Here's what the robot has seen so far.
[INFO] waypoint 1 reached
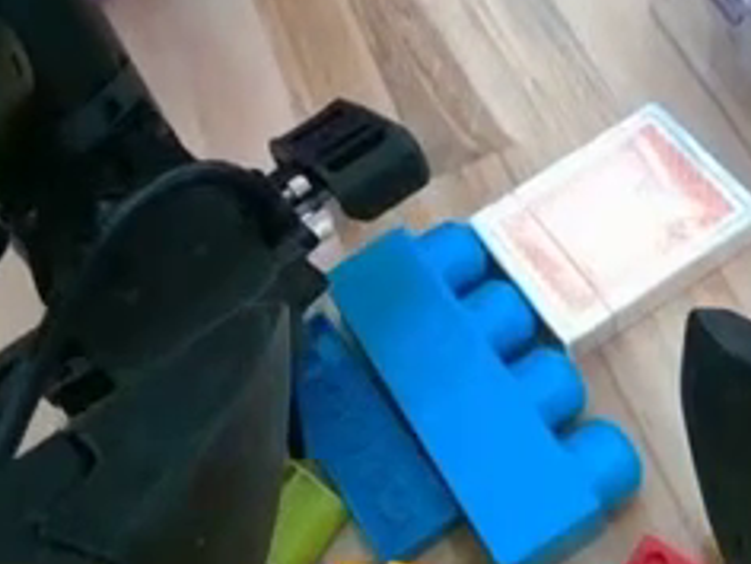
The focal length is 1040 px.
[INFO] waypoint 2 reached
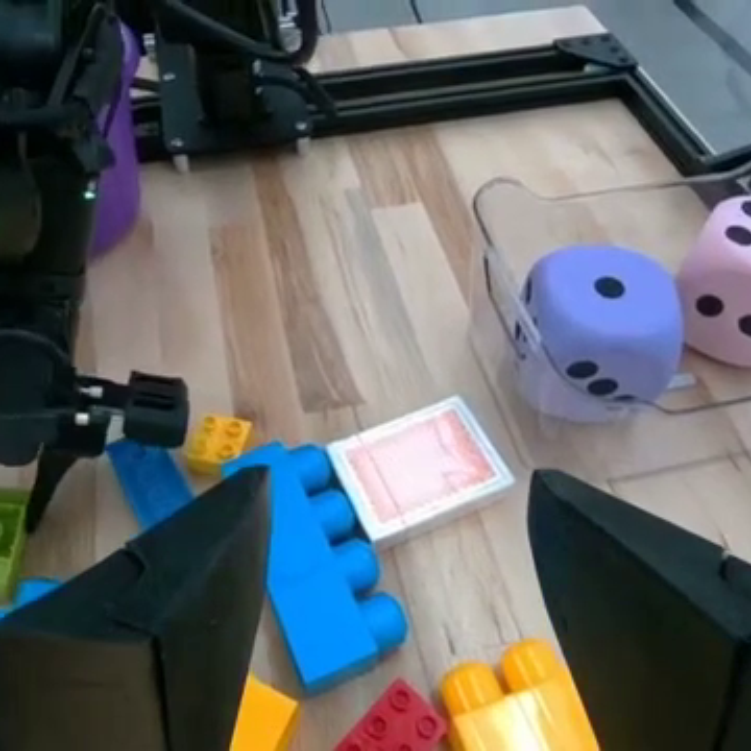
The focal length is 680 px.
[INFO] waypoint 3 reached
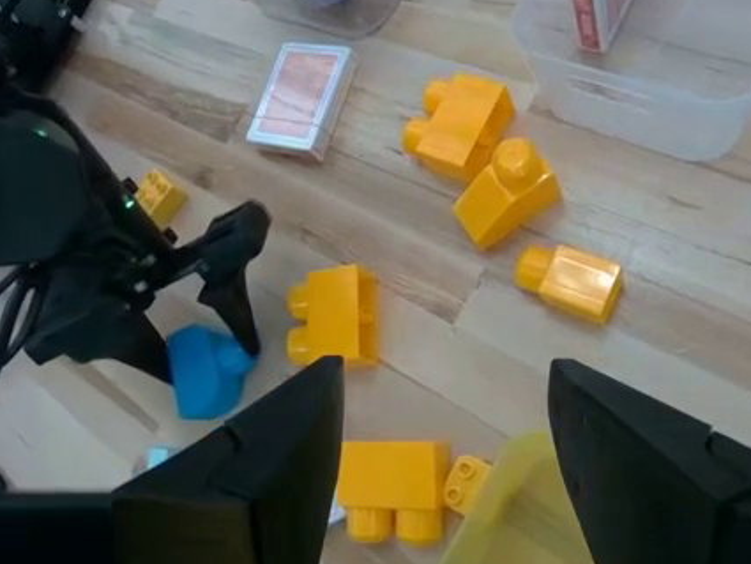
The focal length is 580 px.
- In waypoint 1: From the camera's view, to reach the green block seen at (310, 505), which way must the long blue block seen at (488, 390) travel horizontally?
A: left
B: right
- A
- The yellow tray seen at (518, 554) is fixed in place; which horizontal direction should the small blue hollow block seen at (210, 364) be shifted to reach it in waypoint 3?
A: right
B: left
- A
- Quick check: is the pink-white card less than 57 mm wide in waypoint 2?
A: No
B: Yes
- A
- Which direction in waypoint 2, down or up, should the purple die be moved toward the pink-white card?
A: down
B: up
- A
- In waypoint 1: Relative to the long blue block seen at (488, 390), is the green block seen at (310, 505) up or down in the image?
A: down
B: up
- A
